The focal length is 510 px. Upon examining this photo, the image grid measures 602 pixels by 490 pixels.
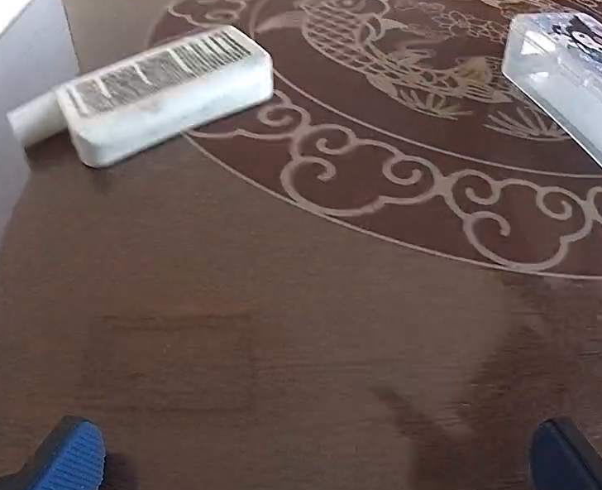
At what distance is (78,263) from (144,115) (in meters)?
0.06

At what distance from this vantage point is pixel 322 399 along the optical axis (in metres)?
0.12

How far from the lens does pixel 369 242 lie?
0.15 metres

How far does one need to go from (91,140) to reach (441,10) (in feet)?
0.67

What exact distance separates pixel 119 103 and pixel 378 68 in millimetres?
112

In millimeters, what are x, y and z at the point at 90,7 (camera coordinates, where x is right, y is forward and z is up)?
(-129, 268, 146)

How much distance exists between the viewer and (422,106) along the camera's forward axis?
196 mm

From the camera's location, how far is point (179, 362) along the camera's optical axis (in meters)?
0.12

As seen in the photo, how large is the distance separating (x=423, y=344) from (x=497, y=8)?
0.775 feet

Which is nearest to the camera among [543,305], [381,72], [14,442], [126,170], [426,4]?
[14,442]

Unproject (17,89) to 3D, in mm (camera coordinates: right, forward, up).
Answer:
(-138, 212, 77)

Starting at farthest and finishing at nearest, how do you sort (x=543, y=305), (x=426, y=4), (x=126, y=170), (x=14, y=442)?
1. (x=426, y=4)
2. (x=126, y=170)
3. (x=543, y=305)
4. (x=14, y=442)

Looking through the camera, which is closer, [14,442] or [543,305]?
[14,442]

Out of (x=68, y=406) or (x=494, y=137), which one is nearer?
(x=68, y=406)

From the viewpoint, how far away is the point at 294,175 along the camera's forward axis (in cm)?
16.9

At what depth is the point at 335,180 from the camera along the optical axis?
0.549 feet

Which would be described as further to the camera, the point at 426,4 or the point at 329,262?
the point at 426,4

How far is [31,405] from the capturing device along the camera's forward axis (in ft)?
0.38

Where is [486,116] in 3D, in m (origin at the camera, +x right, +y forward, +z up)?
(0.075, 0.193, 0.053)

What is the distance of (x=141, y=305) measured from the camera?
0.447ft

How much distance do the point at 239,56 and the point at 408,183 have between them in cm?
8.3

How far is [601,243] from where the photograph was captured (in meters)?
0.15

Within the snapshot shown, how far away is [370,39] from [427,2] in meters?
0.07
